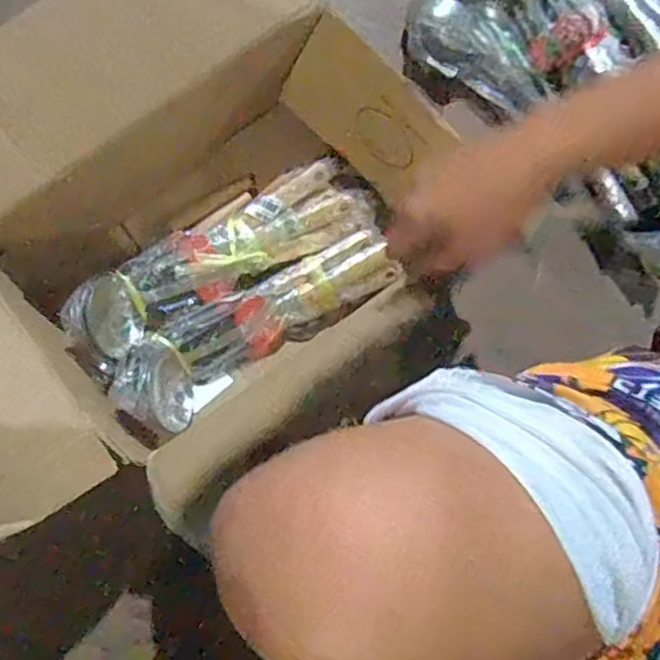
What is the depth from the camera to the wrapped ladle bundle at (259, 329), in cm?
68.7
